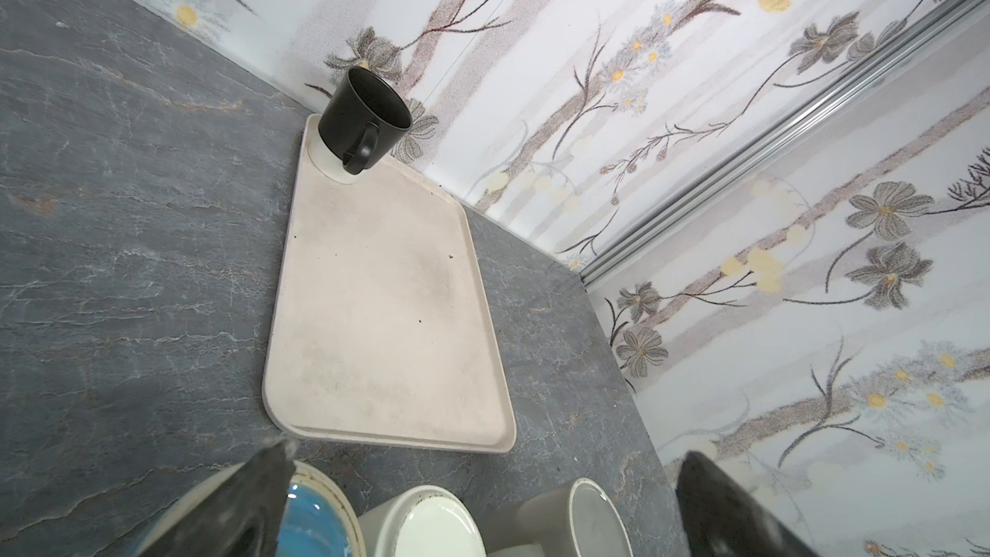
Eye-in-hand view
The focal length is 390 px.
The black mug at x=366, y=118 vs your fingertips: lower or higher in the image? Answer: Higher
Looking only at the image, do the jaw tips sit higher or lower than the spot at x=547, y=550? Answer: Higher
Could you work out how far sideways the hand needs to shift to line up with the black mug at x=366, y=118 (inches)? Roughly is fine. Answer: Left by 5 inches
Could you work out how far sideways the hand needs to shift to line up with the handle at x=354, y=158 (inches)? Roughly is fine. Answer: Left by 5 inches
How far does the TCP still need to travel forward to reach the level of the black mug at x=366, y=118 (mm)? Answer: 358 millimeters
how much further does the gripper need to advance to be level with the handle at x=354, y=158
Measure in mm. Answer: 335 millimeters
